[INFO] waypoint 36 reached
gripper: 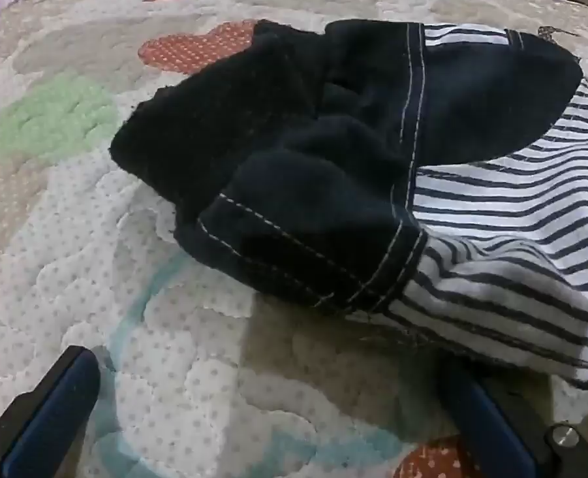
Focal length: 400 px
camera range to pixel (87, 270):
11.9 centimeters.
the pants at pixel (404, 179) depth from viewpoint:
11.9 centimeters.
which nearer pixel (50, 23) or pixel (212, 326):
Pixel (212, 326).
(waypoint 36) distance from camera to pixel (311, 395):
9.9 centimeters.
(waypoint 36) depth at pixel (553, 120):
12.9 centimeters.
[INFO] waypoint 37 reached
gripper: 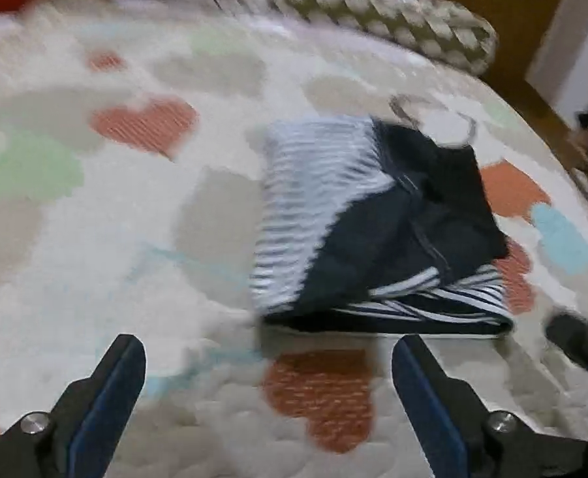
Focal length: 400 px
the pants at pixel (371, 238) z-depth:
20.8 centimeters.
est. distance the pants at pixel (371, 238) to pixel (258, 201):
9.7 centimeters.
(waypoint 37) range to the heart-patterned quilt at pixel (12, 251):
19.5 centimeters.
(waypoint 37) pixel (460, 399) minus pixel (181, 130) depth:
-22.9 centimeters.
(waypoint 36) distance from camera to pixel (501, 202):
11.8 centimeters.
